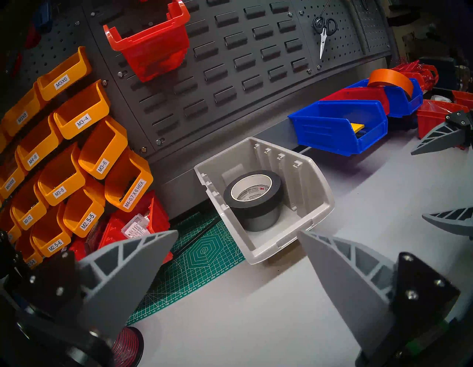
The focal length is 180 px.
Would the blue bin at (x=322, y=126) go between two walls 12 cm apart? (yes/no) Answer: no
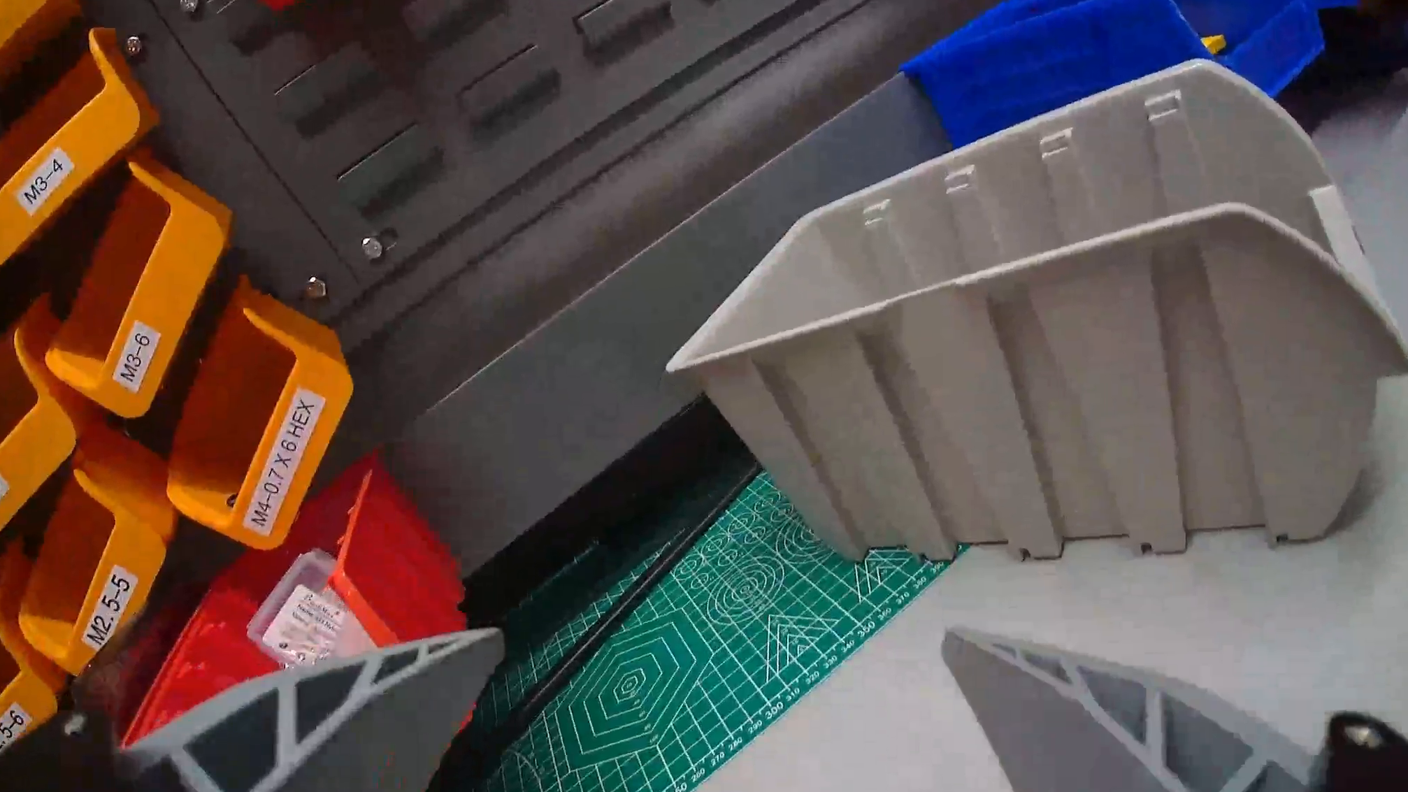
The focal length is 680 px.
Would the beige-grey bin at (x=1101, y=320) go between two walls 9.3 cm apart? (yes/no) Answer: no
